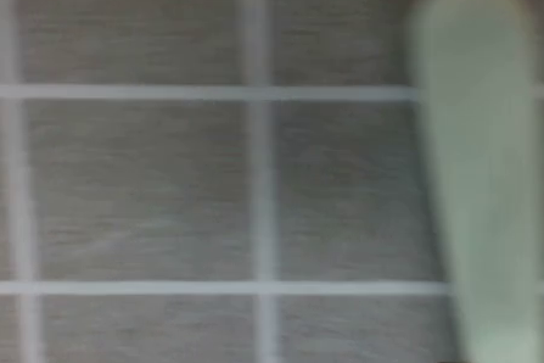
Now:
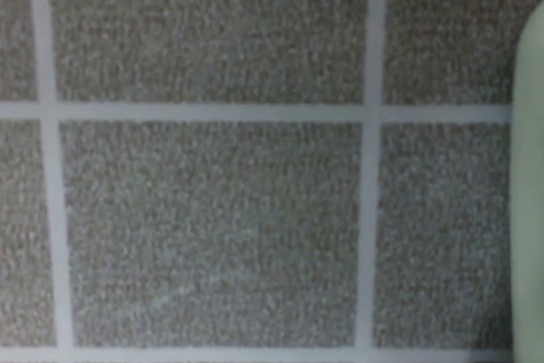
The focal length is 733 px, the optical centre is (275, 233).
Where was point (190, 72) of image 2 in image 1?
[119, 61]
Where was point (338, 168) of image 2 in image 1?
[236, 135]
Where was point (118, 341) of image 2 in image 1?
[67, 276]
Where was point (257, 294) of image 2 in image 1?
[176, 236]
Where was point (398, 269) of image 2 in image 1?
[286, 214]
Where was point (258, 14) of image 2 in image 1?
[170, 16]
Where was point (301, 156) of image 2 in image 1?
[207, 126]
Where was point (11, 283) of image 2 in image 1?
out of view
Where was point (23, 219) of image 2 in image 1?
out of view
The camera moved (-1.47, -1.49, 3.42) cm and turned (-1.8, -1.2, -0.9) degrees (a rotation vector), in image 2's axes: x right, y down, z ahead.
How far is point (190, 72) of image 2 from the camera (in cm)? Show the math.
Same point in image 1: (119, 61)
Lens distortion: small
Without the rotation = (119, 61) rotated by (1.8, 1.2, 0.9) degrees = (137, 35)
Parallax in x = 137 - 190 = -53 px
Pixels from centre = 137 - 275 = -138 px
Depth = (focal length · move right - pixels from centre · move ahead) / parallax = (733 · (-1.47) - (-138) · 3.42) / (-53) = (-1077.51 - (-471.96)) / (-53) = -605.55 / (-53) = 11.4 cm
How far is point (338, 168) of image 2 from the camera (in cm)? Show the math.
Same point in image 1: (236, 135)
Lens distortion: small
Without the rotation = (236, 135) rotated by (1.8, 1.2, 0.9) degrees = (253, 111)
Parallax in x = 253 - 338 = -85 px
Pixels from centre = 253 - 275 = -22 px
Depth = (focal length · move right - pixels from centre · move ahead) / parallax = (733 · (-1.47) - (-22) · 3.42) / (-85) = (-1077.51 - (-75.24)) / (-85) = -1002.27 / (-85) = 11.8 cm
